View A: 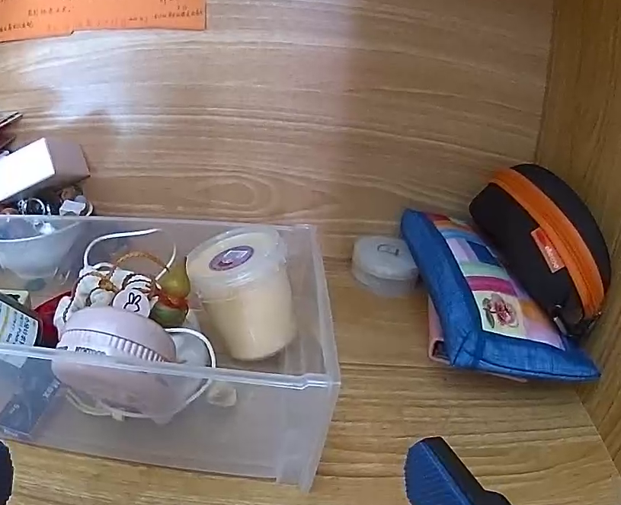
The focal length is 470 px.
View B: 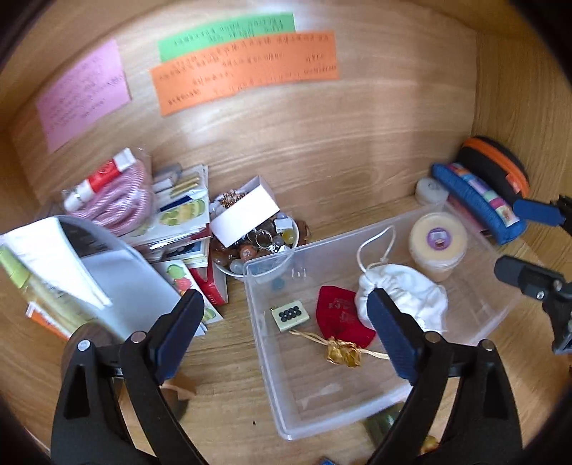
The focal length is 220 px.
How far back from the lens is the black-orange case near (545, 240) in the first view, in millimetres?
302
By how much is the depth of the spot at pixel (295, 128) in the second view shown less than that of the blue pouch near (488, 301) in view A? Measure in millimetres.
55
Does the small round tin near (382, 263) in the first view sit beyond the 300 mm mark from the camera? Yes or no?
Yes.
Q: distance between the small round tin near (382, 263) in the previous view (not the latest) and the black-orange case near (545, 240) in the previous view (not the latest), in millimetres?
153
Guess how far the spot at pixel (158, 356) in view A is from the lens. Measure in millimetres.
208
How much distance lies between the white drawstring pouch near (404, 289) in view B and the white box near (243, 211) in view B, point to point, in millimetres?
173
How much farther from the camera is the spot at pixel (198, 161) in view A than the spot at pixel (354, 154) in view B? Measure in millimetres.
127
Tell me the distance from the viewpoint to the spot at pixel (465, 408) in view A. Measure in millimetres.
296
